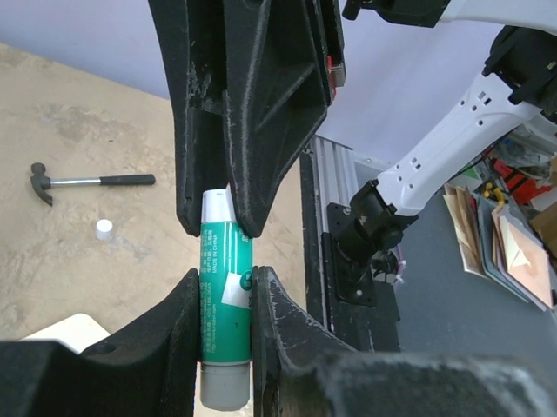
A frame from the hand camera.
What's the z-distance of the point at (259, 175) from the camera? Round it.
about 13 cm
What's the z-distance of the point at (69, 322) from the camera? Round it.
about 39 cm
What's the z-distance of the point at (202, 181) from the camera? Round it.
about 14 cm
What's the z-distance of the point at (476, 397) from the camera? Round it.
about 3 cm
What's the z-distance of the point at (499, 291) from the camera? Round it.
about 75 cm
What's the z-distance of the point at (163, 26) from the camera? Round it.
about 14 cm
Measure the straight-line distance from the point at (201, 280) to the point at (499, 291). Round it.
about 79 cm
